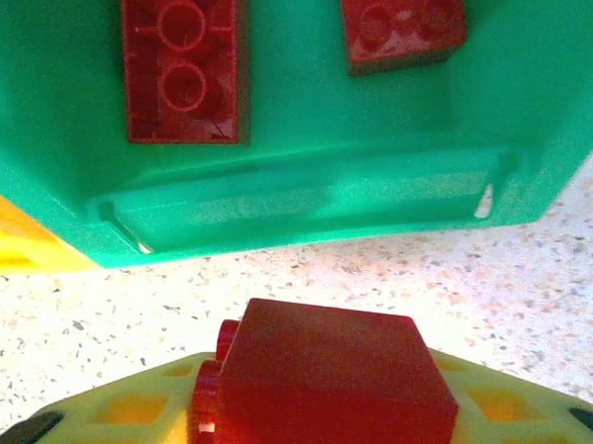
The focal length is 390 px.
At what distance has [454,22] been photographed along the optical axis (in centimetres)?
10.0

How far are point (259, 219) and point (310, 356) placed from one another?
38 mm

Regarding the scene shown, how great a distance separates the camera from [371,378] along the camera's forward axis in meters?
0.068

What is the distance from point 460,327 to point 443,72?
0.087m

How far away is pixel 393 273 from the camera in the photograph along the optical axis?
0.135 metres

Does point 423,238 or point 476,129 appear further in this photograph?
point 423,238

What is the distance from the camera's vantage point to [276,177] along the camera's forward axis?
0.089 meters

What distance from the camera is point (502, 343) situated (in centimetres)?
13.4

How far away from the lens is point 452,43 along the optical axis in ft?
0.336

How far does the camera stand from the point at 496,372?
0.247ft

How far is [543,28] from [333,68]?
2.50 inches

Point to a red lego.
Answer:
(324,377)

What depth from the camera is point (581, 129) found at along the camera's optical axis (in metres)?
0.070

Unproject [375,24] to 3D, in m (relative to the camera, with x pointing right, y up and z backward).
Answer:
(0.021, 0.053, -0.103)

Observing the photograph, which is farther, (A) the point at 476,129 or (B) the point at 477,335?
(B) the point at 477,335

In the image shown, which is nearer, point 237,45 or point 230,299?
point 237,45

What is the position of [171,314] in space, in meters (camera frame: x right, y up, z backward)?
(-0.047, -0.035, -0.148)
